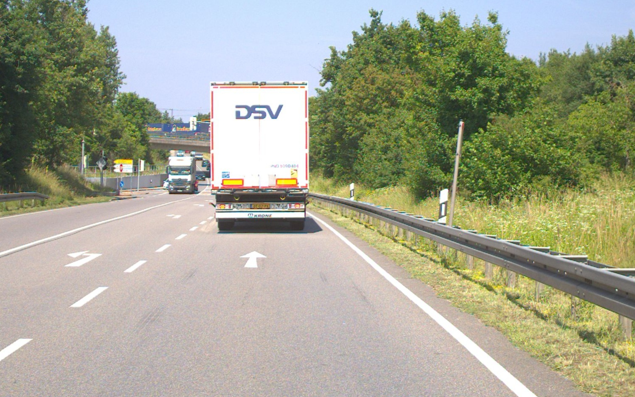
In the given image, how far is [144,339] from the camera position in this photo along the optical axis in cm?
1328

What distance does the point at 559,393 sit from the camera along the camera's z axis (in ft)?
32.6

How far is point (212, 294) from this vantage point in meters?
18.3

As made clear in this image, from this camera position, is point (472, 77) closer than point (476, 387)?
No

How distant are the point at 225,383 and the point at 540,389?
2.26m

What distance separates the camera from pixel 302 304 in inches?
667

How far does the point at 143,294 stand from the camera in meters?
18.1

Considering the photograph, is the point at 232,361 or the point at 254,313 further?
the point at 254,313

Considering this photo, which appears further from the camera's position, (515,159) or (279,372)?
(515,159)

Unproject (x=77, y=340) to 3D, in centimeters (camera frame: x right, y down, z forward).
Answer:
(-218, 128, 1317)

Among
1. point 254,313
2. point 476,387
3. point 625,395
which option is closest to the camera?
point 625,395

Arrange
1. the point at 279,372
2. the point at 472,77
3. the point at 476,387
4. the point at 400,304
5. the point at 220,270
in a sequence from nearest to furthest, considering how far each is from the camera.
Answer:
1. the point at 476,387
2. the point at 279,372
3. the point at 400,304
4. the point at 220,270
5. the point at 472,77

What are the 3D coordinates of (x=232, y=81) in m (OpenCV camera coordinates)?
(-2.18, -2.97, 37.19)

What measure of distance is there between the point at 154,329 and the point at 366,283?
6271 mm

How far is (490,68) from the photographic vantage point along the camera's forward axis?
5339 cm

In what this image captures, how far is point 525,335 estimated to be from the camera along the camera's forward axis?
13118mm

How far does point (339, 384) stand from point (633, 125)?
5359 centimetres

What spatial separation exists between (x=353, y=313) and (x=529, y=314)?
197cm

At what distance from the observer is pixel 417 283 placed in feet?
66.5

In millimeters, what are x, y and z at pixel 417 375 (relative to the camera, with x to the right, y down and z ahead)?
(751, 1321, 10935)

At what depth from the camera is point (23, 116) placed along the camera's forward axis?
2965 inches

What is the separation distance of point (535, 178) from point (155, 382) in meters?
30.2

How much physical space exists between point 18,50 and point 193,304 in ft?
187
